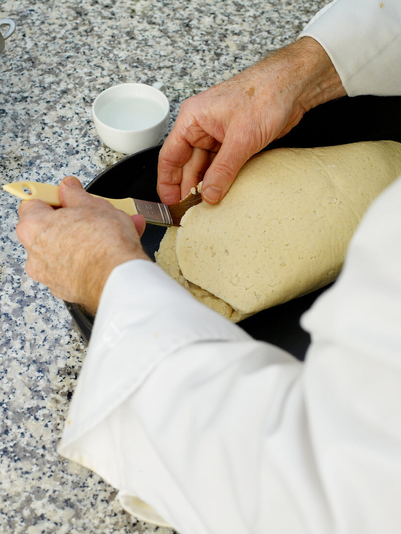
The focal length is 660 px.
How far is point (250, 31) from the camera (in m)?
0.882
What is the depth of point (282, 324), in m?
0.630
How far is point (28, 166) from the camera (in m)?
0.741
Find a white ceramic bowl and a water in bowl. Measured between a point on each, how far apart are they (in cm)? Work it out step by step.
White ceramic bowl: pixel (131, 116), depth ≈ 74.8 cm
Water in bowl: pixel (131, 113), depth ≈ 75.0 cm
Gap across the image ≈ 0.4 cm
Depth gap = 75.0 − 74.8 = 0.2 cm
Total distance = √(gap across the image² + depth gap²) = √(0.4² + 0.2²) = 0.4 cm
